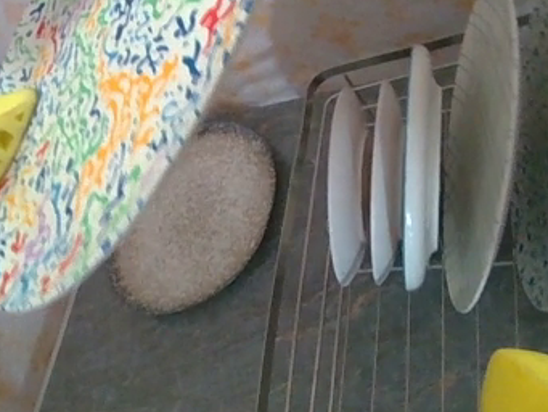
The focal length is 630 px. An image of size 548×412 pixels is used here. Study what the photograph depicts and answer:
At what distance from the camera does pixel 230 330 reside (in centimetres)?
72.1

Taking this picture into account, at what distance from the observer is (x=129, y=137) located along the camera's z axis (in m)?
0.209

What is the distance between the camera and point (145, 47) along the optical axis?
221mm

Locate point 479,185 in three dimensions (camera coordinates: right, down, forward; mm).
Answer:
(143, -15, 455)

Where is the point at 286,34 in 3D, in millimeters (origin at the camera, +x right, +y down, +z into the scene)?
(15, -198, 715)

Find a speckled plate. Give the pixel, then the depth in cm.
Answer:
[198,219], 81.0 cm

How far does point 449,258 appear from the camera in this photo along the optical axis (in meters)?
0.519

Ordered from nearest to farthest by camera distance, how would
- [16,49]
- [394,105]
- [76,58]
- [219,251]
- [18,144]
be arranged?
1. [76,58]
2. [18,144]
3. [16,49]
4. [394,105]
5. [219,251]

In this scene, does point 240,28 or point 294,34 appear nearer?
point 240,28

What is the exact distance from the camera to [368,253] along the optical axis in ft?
2.153

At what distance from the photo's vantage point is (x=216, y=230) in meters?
0.782

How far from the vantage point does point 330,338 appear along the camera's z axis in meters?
0.648

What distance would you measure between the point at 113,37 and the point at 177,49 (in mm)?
62

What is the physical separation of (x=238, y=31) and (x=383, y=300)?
496 mm

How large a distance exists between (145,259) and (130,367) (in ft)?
0.450

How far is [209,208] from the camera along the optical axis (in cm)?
80.6

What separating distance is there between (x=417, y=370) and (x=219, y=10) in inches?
18.57

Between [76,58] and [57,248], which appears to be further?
[76,58]
